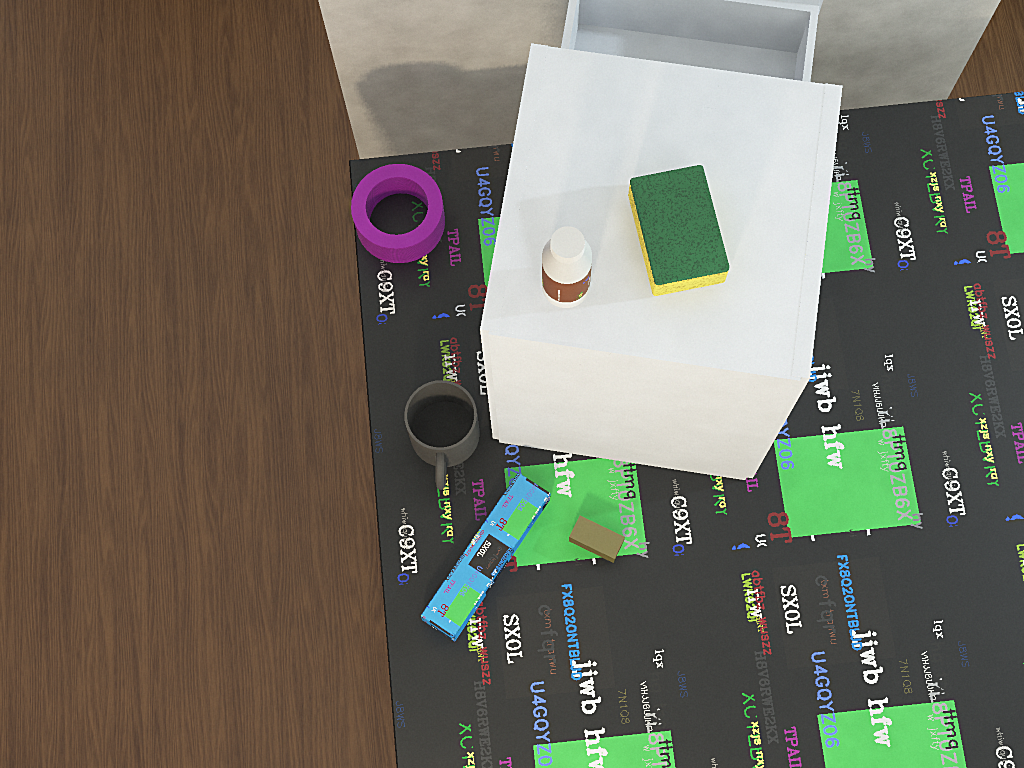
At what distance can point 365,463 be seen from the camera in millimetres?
2640

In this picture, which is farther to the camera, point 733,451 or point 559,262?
point 733,451

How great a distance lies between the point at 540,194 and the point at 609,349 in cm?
16.9

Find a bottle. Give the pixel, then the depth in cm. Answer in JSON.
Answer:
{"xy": [566, 268], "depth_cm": 134.1}

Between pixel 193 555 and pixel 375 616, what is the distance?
0.33 m

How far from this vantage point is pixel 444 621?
1.70m

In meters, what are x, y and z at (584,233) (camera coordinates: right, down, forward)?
(0.069, -0.143, 1.444)

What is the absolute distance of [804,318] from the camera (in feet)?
4.64

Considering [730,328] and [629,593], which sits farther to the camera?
[629,593]

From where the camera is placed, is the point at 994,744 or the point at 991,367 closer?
the point at 994,744

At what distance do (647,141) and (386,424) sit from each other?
20.44 inches

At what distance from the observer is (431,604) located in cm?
170.4

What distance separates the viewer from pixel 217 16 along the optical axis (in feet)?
9.52

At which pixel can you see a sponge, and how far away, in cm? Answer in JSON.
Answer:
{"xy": [678, 230], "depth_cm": 140.5}

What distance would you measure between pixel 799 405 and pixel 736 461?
14.6 cm

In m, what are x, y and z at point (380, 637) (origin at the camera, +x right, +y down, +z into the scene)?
(-0.221, 0.426, 2.551)

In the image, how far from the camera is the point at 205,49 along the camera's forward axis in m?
2.88

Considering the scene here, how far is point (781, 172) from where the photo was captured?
1459 millimetres

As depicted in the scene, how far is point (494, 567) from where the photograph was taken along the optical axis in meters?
1.71
